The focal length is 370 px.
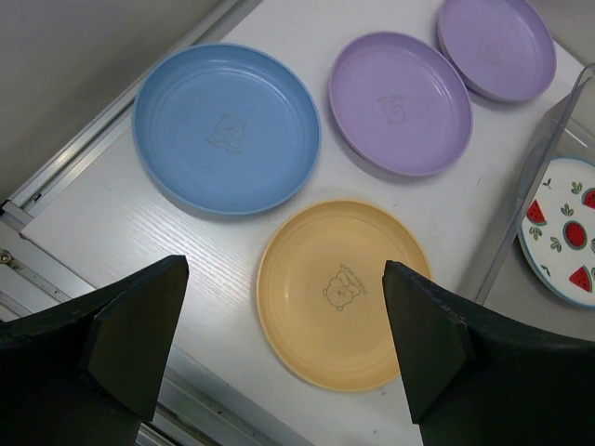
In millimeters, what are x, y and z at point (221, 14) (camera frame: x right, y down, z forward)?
(-93, -261, 446)

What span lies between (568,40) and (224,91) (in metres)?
0.557

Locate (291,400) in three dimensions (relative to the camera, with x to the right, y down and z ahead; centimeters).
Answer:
(-0.6, 17.5, 36.6)

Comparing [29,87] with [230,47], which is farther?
[230,47]

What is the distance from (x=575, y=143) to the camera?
53.7 cm

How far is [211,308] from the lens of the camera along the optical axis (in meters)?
0.366

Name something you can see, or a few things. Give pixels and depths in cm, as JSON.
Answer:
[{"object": "blue plate", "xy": [226, 127], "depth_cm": 40.6}]

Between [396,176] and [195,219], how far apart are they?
0.805 feet

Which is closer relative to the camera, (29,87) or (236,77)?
(29,87)

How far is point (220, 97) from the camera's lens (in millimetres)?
412

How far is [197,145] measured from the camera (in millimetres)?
394

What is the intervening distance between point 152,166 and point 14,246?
147 millimetres

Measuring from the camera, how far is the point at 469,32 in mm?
531

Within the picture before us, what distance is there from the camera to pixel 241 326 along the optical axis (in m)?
0.369

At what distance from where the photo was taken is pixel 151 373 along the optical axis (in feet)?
0.380

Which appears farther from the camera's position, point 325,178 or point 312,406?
point 325,178

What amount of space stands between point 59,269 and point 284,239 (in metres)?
0.218

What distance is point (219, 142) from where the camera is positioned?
0.401 m
